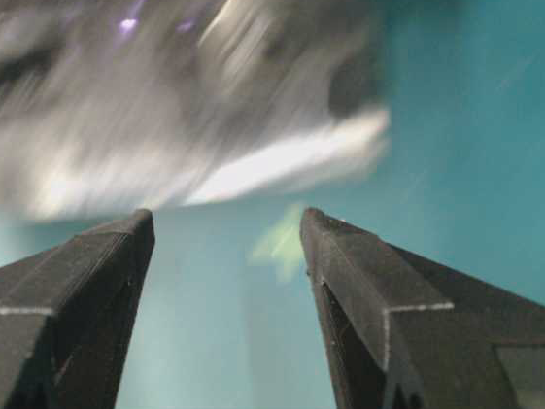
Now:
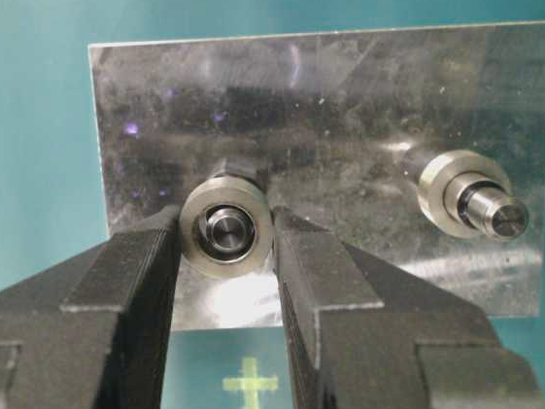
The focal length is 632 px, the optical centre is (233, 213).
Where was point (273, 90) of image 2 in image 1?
out of view
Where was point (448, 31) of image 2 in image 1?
out of view
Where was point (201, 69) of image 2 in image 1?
out of view
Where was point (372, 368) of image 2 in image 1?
on the gripper
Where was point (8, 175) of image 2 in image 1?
out of view
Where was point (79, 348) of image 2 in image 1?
on the gripper
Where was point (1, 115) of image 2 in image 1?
out of view
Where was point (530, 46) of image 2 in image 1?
out of view
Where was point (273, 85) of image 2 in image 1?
out of view
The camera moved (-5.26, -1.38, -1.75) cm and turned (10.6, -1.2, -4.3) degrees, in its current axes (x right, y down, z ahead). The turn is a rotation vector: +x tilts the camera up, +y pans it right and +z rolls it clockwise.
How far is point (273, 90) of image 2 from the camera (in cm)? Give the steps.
Match in image 1: out of view, so can't triangulate
Depth ≈ 20.2 cm
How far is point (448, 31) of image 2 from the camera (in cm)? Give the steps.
Match in image 1: out of view, so can't triangulate
Depth ≈ 19.7 cm
